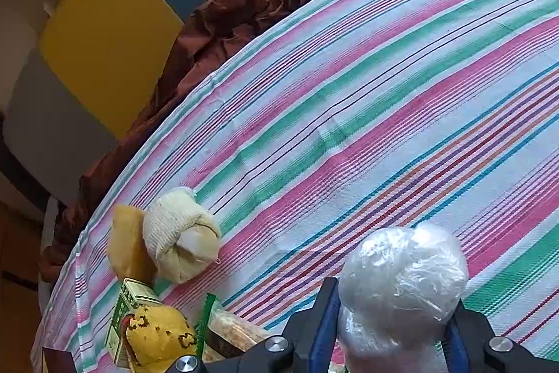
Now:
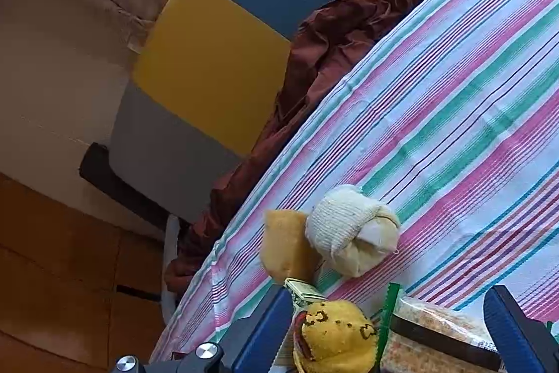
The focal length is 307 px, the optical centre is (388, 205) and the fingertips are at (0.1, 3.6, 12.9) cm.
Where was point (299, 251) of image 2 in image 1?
[138, 251]
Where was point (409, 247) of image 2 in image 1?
[230, 258]
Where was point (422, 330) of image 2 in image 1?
[228, 346]
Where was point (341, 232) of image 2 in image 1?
[164, 237]
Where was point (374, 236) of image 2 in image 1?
[191, 244]
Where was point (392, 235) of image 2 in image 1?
[210, 245]
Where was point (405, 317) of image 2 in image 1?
[215, 331]
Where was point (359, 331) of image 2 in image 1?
[178, 339]
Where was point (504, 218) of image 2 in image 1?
[318, 238]
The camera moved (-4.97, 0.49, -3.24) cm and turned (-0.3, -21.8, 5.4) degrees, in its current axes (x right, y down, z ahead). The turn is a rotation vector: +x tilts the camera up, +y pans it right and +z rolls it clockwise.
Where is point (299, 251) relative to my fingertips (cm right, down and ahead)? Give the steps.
In image 1: (138, 251)
Lens distortion: too large to triangulate
Depth ≈ 25.4 cm
Right of the camera ≈ -7.6 cm
Down from the camera ≈ 4.0 cm
From the fingertips = (right, down, depth) - fingertips = (-7.6, 4.0, 25.4) - (0.1, 3.6, 12.9) = (-7.7, 0.4, 12.5) cm
Between the fingers? no
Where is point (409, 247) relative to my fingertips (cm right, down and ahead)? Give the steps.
In image 1: (230, 258)
Lens distortion: too large to triangulate
Depth ≈ 21.7 cm
Right of the camera = (x - centre x) × depth / focal length = (409 - 388) × 21.7 / 307 = 1.5 cm
Down from the camera = (y - centre y) × depth / focal length = (247 - 205) × 21.7 / 307 = 3.0 cm
From the fingertips = (right, down, depth) - fingertips = (1.5, 3.0, 21.7) - (0.1, 3.6, 12.9) = (1.4, -0.6, 8.8) cm
Between the fingers? no
